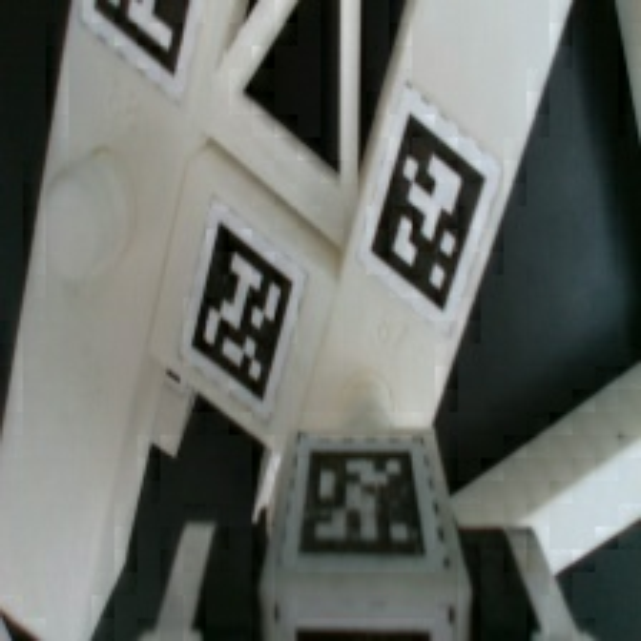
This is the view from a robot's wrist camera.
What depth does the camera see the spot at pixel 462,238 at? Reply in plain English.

It's about 0.114 m away.

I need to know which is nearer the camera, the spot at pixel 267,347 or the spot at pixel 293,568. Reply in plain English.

Closer: the spot at pixel 293,568

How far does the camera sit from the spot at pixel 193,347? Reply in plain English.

Approximately 0.122 m.

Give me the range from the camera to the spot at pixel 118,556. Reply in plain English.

Approximately 0.159 m.

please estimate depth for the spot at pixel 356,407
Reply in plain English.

Estimated at 0.119 m.

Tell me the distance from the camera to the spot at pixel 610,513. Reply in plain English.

About 0.196 m.

